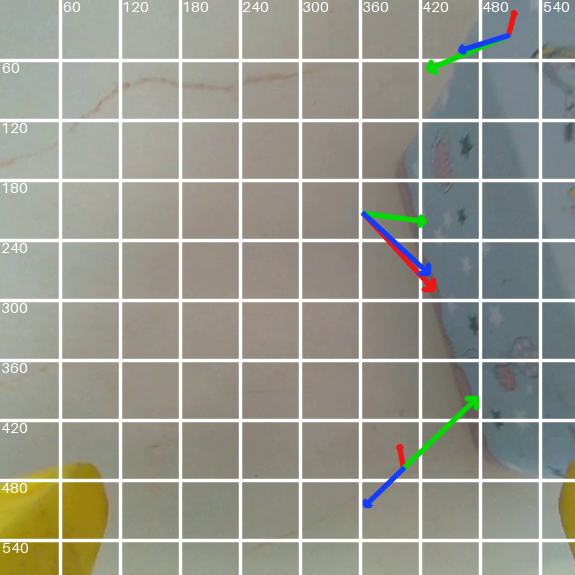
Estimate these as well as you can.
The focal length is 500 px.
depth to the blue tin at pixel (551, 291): 0.112 m.
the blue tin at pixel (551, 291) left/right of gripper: Right.
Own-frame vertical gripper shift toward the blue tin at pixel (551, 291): Up.
